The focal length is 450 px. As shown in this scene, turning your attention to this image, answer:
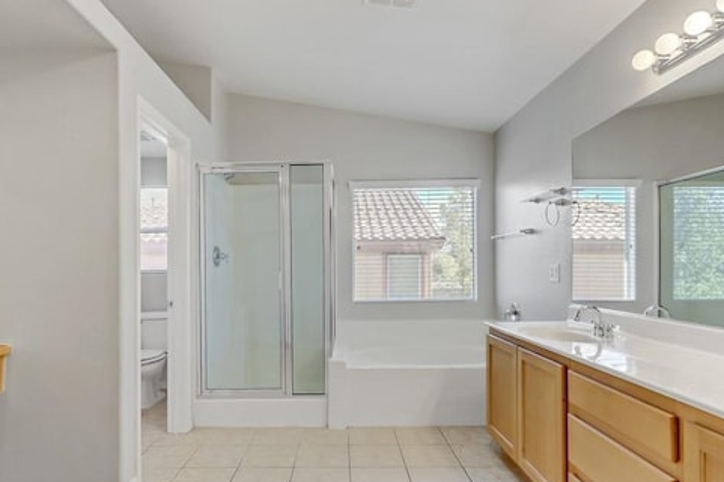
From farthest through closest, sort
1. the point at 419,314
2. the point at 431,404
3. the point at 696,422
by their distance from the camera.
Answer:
the point at 419,314 → the point at 431,404 → the point at 696,422

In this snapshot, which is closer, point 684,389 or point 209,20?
point 684,389

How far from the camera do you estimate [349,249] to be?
432 centimetres

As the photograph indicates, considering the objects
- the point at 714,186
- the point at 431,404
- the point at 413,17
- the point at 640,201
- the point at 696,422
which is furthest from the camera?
the point at 431,404

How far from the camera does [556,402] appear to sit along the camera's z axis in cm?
192

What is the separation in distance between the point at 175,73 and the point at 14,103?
5.60ft

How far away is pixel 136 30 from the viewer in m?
3.24

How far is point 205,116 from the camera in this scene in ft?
12.2

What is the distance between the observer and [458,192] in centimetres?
443

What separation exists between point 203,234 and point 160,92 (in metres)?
1.06

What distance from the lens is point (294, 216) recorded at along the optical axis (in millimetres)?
3496

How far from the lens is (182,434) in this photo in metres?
3.02

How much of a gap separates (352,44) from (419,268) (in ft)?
6.97

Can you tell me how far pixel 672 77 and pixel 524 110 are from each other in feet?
5.25

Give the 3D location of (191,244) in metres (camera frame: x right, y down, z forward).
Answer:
(-1.25, 0.03, 3.24)

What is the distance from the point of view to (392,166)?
4.37m

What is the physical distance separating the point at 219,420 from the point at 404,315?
76.2 inches

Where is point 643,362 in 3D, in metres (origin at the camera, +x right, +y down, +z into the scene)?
(1.06, 0.46, 1.71)

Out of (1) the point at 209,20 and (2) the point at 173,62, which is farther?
(2) the point at 173,62

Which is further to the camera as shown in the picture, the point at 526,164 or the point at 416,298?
the point at 416,298

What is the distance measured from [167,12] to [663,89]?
9.36 ft

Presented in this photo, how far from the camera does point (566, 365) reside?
187 centimetres

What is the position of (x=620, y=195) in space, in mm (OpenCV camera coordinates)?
(1351, -232, 2425)
